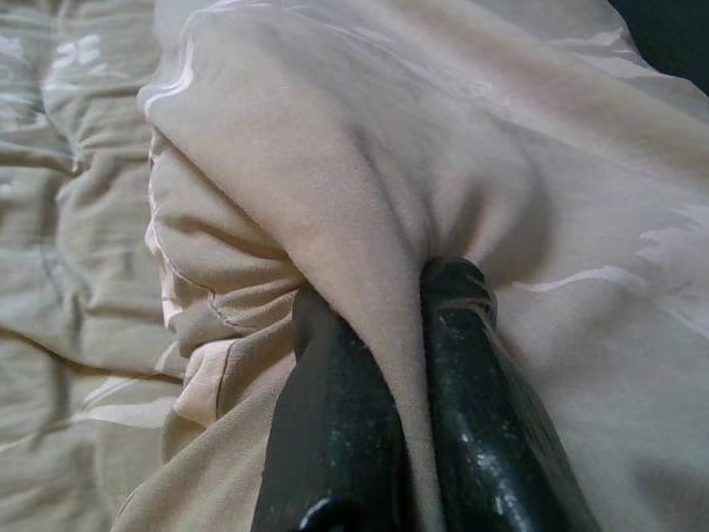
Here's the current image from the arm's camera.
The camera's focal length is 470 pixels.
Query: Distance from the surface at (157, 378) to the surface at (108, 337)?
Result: I'd say 1.8 inches.
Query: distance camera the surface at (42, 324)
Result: The surface at (42, 324) sits about 12.4 inches away.
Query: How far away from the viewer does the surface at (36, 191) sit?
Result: Estimated at 14.4 inches.
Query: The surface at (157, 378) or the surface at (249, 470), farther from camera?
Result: Looks like the surface at (157, 378).
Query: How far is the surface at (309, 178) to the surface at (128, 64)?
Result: roughly 17.1 inches
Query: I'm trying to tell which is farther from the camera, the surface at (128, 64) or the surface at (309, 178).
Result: the surface at (128, 64)
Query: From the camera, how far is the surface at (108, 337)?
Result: It's about 12.4 inches away.
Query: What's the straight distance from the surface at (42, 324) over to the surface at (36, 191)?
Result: Around 4.6 inches.
